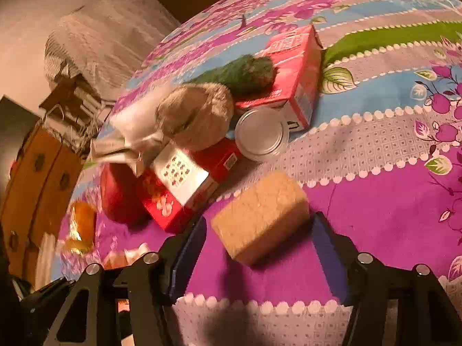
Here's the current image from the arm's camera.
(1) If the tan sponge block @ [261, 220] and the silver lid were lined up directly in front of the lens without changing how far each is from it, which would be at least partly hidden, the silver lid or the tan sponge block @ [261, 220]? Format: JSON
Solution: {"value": "the silver lid"}
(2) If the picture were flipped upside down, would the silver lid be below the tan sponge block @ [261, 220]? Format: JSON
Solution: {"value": "yes"}
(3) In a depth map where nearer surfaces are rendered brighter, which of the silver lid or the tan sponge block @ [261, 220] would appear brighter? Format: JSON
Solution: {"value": "the tan sponge block"}
